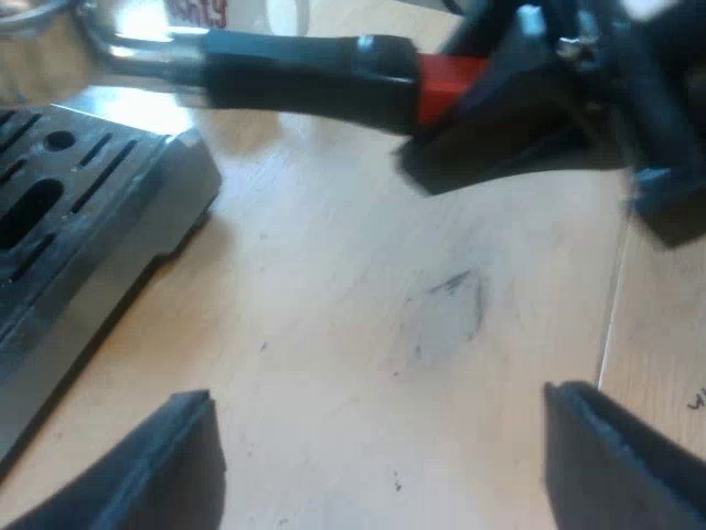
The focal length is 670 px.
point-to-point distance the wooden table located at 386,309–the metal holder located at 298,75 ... 19 cm
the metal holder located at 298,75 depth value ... 22 cm
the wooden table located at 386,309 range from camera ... 39 cm
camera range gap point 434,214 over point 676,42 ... 27 cm
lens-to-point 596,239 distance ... 43 cm
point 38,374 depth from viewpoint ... 31 cm
